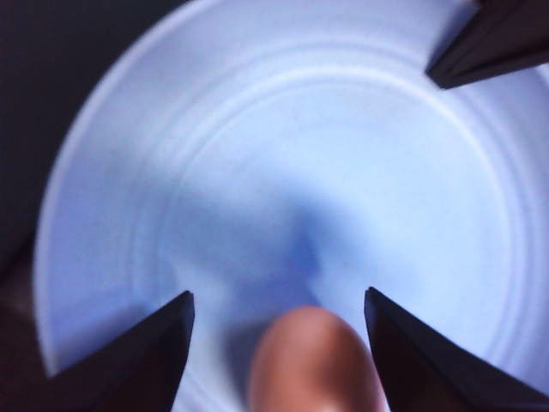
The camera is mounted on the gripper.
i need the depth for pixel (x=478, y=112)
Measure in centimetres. The camera is 16.3 cm from pixel (x=478, y=112).
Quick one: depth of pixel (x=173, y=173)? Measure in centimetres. About 14.8 cm from the camera.
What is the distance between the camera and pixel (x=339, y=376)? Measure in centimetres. The camera is 11.5 cm from pixel (x=339, y=376).
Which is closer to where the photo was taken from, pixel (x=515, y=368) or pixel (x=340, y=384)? Looks like pixel (x=340, y=384).
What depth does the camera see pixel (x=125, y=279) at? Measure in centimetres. Roughly 14.0 cm.
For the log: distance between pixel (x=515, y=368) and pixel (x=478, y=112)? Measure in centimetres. About 10.6 cm apart.
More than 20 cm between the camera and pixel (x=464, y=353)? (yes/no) No.
